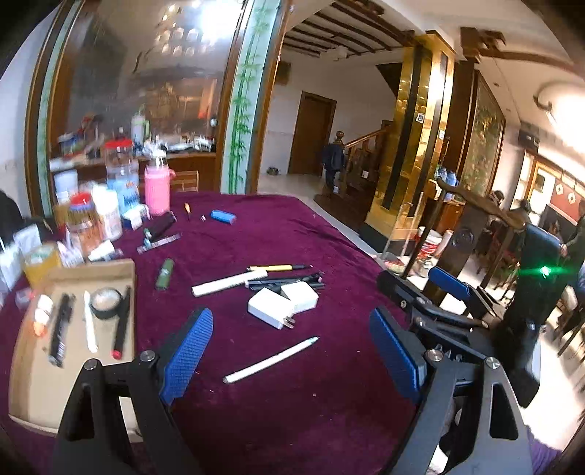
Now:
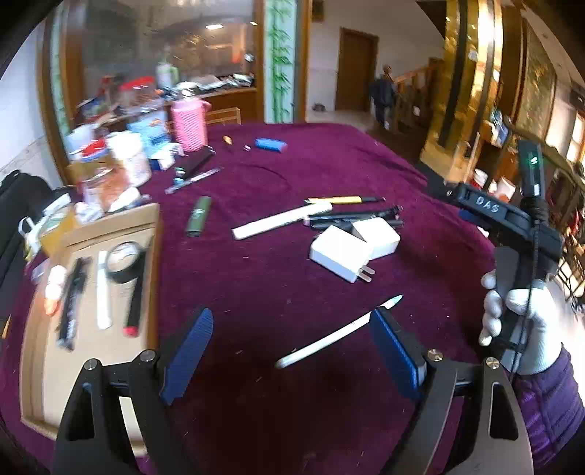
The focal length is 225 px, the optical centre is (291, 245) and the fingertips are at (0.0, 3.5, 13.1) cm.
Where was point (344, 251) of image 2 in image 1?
[273, 307]
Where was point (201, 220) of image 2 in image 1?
[167, 278]
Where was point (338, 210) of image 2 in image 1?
[272, 276]
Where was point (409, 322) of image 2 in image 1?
[323, 356]
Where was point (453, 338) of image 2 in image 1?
[362, 366]
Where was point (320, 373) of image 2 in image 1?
[256, 388]
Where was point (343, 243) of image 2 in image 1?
[272, 301]
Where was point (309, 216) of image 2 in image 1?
[248, 281]
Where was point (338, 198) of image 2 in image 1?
[273, 267]
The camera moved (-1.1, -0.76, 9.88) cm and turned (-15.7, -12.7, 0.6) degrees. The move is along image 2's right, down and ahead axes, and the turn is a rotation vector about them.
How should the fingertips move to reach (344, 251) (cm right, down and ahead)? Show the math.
In image 1: (273, 307)
Lens distortion: too large to triangulate
Depth ≈ 23.5 cm
Right of the camera = (x - centre x) × depth / focal length = (344 - 291) × 23.5 / 225 = 5.5 cm
Down from the camera = (y - centre y) × depth / focal length = (251 - 245) × 23.5 / 225 = 0.6 cm
From the fingertips = (right, down, depth) - fingertips = (5.5, 0.6, 23.5) - (0.0, 3.5, 13.1) = (5.5, -2.9, 10.4) cm
If I closed now, would that point be between the fingertips? no
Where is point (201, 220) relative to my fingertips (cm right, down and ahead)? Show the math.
In image 1: (167, 278)
Lens distortion: too large to triangulate
Depth ≈ 29.3 cm
Right of the camera ≈ -12.4 cm
Down from the camera ≈ -3.6 cm
From the fingertips = (right, down, depth) - fingertips = (-12.4, -3.6, 29.3) - (0.0, 3.5, 13.1) = (-12.4, -7.1, 16.2) cm
If I closed now, would that point be between the fingertips? no
